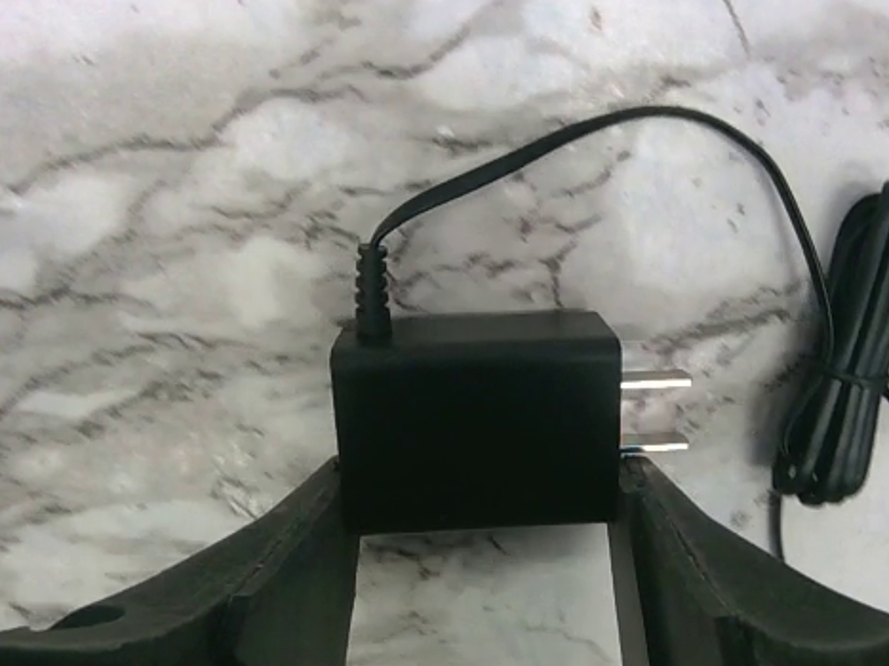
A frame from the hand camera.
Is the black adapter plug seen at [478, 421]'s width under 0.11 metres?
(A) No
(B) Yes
B
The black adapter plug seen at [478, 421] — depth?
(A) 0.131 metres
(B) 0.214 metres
A
